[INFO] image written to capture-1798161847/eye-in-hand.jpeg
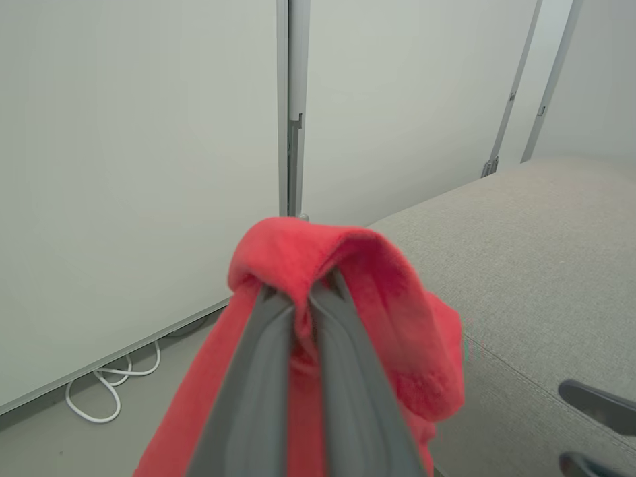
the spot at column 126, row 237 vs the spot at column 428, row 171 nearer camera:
spot at column 126, row 237
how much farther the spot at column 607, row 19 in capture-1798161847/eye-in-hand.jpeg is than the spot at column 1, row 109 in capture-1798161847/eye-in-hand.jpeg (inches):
22.6
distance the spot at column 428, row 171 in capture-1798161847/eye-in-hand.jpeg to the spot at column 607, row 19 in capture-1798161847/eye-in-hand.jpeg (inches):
28.3
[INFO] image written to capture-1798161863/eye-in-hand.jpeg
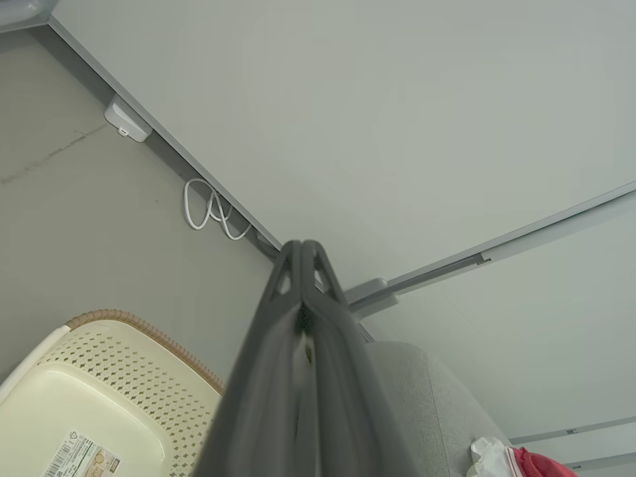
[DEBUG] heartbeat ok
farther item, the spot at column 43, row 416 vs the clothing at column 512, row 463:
clothing at column 512, row 463
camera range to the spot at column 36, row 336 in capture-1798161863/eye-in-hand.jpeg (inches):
16.6
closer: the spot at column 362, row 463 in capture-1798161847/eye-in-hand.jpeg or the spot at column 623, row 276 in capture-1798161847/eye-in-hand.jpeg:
spot at column 362, row 463 in capture-1798161847/eye-in-hand.jpeg
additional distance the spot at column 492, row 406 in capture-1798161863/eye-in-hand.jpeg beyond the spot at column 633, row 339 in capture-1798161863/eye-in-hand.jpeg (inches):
13.1
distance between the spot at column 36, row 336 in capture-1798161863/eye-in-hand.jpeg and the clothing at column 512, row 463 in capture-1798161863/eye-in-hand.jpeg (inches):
29.0
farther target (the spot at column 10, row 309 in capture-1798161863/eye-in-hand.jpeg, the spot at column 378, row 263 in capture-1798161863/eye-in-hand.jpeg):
spot at column 378, row 263 in capture-1798161863/eye-in-hand.jpeg
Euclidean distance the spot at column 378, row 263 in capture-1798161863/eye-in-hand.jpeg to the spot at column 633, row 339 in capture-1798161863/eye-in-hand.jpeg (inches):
32.0
